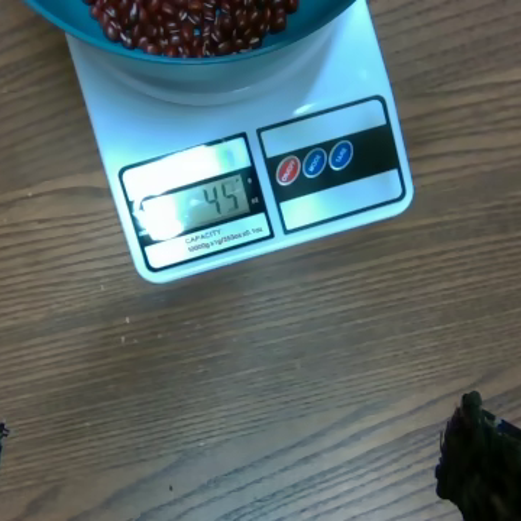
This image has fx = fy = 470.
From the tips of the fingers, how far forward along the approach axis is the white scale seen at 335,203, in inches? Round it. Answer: 6
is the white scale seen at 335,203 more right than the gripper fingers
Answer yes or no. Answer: yes
